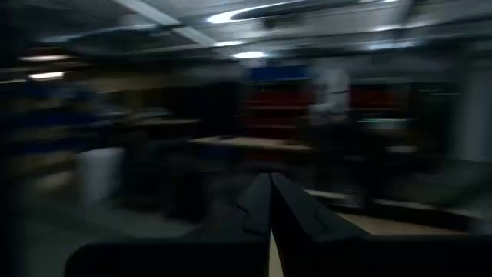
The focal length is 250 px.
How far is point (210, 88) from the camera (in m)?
4.26
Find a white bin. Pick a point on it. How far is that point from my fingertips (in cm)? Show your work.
Where the fingertips would meet: pixel (270, 184), depth ≈ 11.0 cm
White bin: pixel (100, 161), depth ≈ 306.1 cm
Forward = object depth - fingertip depth = 306.1 - 11.0 = 295.1 cm
Right of the fingertips ≈ -183.5 cm
Down from the fingertips ≈ 23.3 cm
Distance = √(forward² + right² + down²) = √(295.1² + (-183.5)² + 23.3²) = 348.3 cm
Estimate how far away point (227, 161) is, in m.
4.09
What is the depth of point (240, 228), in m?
0.06
